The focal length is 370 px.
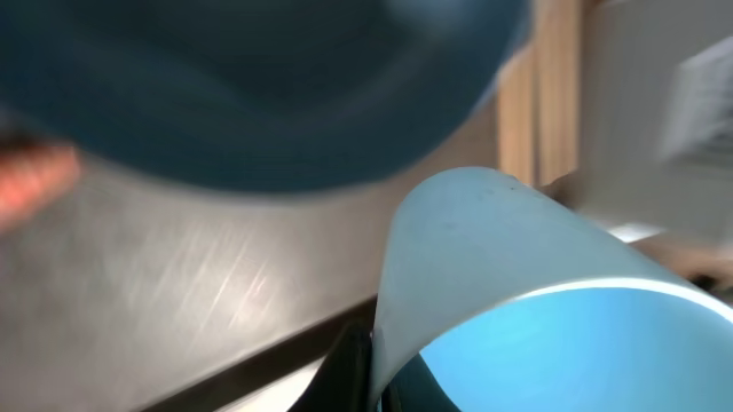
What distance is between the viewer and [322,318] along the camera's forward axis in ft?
0.673

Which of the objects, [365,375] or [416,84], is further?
[416,84]

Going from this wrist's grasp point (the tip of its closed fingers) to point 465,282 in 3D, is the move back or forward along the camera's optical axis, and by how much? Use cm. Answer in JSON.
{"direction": "back", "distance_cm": 2.7}

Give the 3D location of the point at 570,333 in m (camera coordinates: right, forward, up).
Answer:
(0.061, 0.113, -0.039)

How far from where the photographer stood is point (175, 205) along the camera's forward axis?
153 millimetres

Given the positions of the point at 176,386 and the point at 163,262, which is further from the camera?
the point at 176,386

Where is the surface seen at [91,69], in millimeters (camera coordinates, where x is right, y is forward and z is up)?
(-86, 114, 43)

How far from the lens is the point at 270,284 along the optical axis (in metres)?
0.184

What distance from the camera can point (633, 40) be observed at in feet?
0.710

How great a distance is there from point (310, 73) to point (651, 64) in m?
0.197

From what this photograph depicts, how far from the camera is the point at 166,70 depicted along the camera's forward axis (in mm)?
131

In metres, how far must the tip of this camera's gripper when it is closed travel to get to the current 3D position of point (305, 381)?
0.139

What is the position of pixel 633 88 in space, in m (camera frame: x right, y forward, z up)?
(0.160, 0.223, 0.072)

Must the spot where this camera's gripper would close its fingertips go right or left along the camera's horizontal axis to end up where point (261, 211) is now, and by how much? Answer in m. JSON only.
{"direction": "left", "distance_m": 0.048}

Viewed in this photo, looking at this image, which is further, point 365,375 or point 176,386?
point 176,386

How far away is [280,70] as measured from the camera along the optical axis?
150mm

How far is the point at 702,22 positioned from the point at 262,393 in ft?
0.990

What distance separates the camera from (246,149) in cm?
13.1

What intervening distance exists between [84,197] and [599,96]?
0.279 metres

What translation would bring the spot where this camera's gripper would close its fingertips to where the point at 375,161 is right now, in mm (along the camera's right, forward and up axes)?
(3, 38, 50)

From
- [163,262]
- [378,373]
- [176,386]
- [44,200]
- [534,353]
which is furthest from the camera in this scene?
[176,386]

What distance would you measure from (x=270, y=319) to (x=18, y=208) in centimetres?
11.1

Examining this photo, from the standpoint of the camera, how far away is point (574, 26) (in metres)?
0.209

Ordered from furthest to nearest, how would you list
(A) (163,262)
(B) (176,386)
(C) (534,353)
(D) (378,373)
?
(B) (176,386)
(A) (163,262)
(C) (534,353)
(D) (378,373)

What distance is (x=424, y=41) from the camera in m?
0.155

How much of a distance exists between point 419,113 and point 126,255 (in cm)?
13.1

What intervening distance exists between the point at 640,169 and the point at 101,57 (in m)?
0.279
